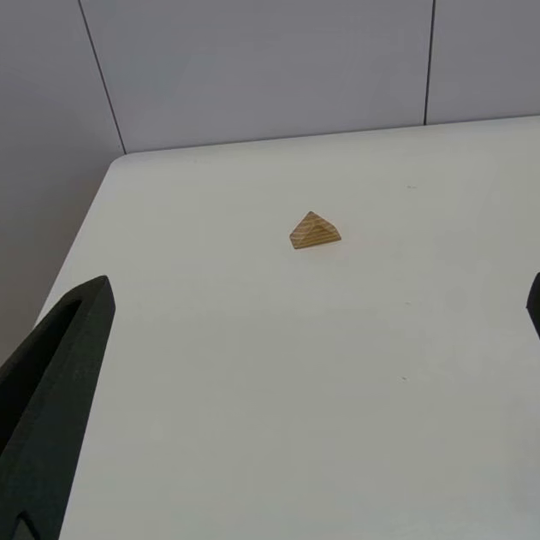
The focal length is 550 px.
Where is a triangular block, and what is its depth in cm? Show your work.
Position in the image: (314, 231)
Opposite edges: (290, 233), (332, 225)
Apparent span = √((332 - 290)² + (233 - 225)²) = 43 px
Real span ≈ 4.2 cm
Distance from the camera = focal length × real span / apparent span = 550 × 4.2 / 43 = 53.7 cm
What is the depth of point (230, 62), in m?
0.65
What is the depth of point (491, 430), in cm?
37.3
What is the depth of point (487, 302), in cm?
46.4
